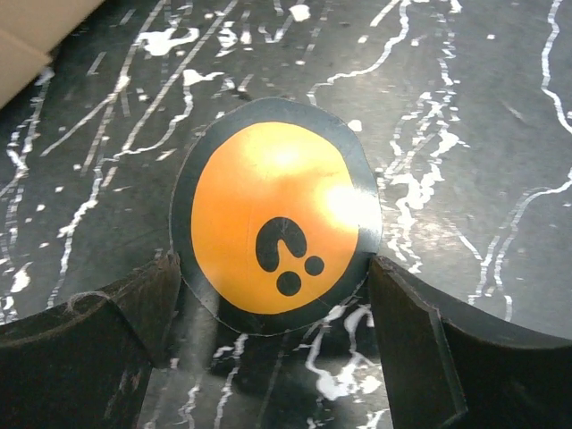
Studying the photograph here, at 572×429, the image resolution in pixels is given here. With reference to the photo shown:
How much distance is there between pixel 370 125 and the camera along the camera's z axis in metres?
0.152

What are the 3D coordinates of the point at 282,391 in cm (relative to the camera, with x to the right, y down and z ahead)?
(-0.1, 7.1, 15.5)

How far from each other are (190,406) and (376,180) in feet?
0.385

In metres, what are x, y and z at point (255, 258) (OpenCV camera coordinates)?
(-0.012, 0.017, 0.150)

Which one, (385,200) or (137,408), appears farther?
(385,200)

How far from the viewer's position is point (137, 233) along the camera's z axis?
0.154 meters

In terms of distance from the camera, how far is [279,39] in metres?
0.151

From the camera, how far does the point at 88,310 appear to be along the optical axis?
0.089 meters

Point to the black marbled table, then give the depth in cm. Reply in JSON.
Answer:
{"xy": [494, 134], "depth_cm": 15.1}

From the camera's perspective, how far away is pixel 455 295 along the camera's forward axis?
153 millimetres

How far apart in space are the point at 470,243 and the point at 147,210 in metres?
0.129

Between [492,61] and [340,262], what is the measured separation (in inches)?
3.88

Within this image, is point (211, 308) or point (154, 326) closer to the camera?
point (154, 326)

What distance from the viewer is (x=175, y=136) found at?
152 mm

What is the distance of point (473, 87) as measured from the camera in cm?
15.1

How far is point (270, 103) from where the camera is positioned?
0.150 m

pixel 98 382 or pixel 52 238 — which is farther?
pixel 52 238

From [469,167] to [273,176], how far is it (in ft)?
0.254

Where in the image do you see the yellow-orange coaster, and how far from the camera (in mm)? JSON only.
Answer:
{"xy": [274, 210], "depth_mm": 148}
